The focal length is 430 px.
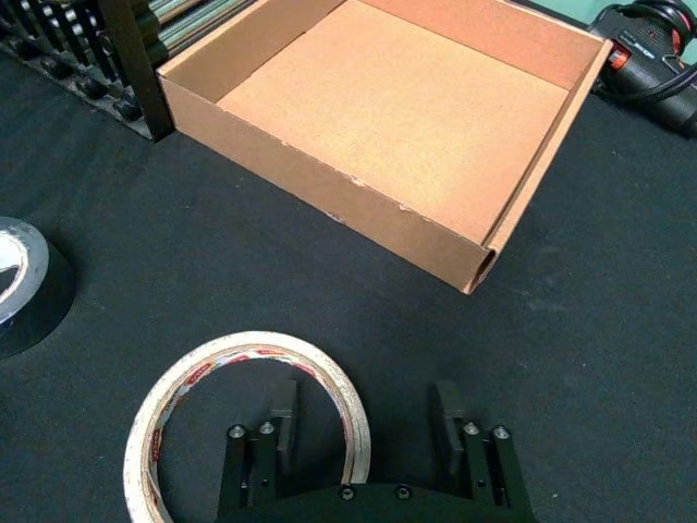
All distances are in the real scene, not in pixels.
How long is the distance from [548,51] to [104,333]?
32.2 centimetres

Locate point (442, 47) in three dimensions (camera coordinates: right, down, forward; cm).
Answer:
(6.9, -16.5, 32.0)

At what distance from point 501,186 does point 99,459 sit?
240 millimetres

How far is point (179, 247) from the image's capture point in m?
0.218

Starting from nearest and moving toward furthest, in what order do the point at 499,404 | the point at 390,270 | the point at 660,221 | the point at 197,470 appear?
the point at 197,470, the point at 499,404, the point at 390,270, the point at 660,221

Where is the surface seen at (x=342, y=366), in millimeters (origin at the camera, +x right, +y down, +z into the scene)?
(-4, 44, 192)

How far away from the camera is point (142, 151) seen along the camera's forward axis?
9.83 inches

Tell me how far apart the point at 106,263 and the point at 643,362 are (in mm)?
265

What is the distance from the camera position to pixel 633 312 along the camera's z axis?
8.50 inches

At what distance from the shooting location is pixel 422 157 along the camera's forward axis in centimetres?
26.0

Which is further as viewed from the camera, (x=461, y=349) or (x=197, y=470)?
(x=461, y=349)

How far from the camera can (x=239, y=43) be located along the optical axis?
0.864 feet

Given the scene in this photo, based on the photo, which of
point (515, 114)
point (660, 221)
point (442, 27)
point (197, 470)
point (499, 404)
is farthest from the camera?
point (442, 27)

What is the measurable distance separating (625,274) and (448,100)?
0.506ft

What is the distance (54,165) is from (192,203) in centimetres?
8.5

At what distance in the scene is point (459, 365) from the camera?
7.71 inches

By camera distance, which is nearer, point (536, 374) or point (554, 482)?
point (554, 482)

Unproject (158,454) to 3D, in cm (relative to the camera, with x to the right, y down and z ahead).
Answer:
(-7.7, 7.5, 17.0)

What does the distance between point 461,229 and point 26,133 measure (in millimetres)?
259

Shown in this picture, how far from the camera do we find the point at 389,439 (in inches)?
7.00

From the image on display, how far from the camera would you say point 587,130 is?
284 millimetres

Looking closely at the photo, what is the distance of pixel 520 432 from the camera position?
0.183m

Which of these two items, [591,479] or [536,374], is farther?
[536,374]
